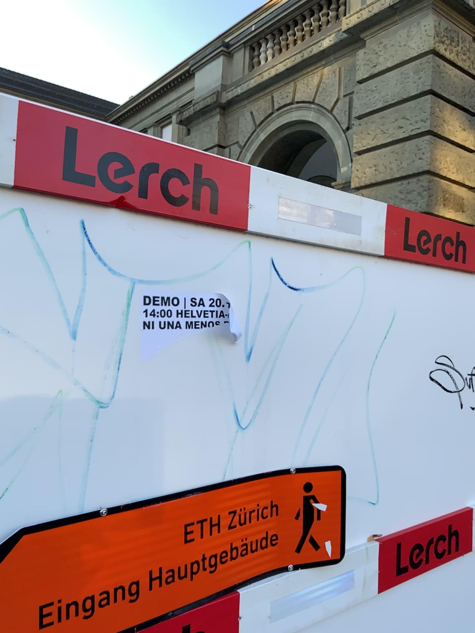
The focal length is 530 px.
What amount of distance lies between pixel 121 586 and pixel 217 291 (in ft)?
2.03

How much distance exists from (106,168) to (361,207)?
0.73 meters

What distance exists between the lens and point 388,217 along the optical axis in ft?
5.11

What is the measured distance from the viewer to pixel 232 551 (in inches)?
46.8

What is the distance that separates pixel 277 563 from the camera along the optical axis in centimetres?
127

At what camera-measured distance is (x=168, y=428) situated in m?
1.10

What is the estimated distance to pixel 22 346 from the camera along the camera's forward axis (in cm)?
92

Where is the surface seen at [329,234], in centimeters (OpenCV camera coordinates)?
(24, -19, 137)

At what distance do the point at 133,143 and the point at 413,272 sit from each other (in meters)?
0.99

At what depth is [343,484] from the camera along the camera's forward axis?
1.40 metres

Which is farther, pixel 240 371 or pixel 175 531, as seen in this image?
pixel 240 371

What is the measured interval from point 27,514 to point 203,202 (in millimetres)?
686

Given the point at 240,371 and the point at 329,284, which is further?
the point at 329,284

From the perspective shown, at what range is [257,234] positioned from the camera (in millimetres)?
1242

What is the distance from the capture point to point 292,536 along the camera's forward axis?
129 cm

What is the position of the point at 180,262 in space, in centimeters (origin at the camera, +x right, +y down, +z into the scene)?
(-12, -10, 112)

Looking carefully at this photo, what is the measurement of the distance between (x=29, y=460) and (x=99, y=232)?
1.41 feet

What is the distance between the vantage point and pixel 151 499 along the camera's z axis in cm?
106

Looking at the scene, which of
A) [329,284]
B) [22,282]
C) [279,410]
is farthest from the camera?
[329,284]

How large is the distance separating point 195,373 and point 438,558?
1138 mm

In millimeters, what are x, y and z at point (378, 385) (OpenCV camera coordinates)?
(415, 222, 1540)

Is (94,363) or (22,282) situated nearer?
(22,282)

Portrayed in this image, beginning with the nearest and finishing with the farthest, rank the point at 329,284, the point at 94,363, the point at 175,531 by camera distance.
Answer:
1. the point at 94,363
2. the point at 175,531
3. the point at 329,284
